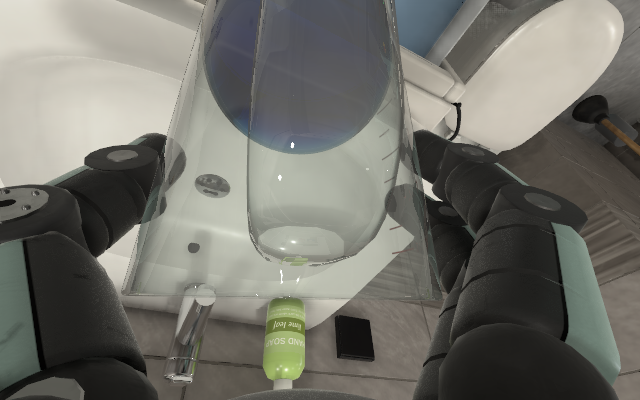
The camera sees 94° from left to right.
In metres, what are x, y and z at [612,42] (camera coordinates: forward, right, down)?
(0.822, 0.800, -0.431)

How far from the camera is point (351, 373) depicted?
2.171ft

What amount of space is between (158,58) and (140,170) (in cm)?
19.0

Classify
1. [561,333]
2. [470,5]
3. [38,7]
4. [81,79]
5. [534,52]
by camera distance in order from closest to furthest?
[561,333], [38,7], [81,79], [470,5], [534,52]

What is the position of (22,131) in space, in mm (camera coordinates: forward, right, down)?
(321, -318, -73)

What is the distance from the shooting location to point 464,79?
93.2 centimetres

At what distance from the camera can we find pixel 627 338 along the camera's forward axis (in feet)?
2.438

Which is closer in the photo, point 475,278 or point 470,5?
point 475,278

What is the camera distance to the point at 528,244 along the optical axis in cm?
6.8

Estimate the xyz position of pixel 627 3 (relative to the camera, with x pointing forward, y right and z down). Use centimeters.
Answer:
(111.8, 114.4, -73.1)

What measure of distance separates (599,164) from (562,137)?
0.589ft

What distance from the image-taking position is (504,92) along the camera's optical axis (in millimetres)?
919

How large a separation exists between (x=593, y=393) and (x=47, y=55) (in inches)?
14.50

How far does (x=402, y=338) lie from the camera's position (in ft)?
2.558

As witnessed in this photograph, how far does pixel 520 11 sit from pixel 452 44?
58.5cm

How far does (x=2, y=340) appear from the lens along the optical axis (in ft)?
0.161

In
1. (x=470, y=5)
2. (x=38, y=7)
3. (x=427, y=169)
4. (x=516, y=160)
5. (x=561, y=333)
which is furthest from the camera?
(x=516, y=160)

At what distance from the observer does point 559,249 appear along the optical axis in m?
0.068

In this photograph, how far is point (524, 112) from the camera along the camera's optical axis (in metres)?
0.973

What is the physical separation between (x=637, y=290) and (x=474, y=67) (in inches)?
28.44

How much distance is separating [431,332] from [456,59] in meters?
0.920

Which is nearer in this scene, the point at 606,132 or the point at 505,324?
the point at 505,324

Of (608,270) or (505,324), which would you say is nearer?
(505,324)
